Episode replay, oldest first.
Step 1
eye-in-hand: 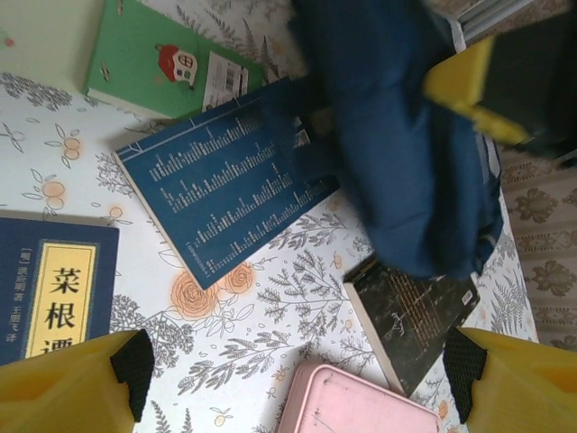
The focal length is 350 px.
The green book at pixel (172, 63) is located 11 in from the end effector's fingertips.
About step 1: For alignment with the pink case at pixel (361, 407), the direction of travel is right.
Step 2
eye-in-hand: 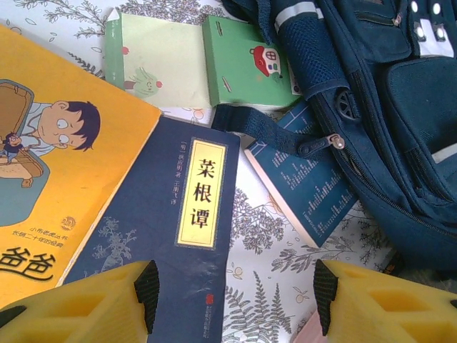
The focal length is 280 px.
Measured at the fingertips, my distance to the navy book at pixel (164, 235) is 6 in.
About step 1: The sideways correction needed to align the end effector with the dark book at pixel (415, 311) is 6 in to the right.
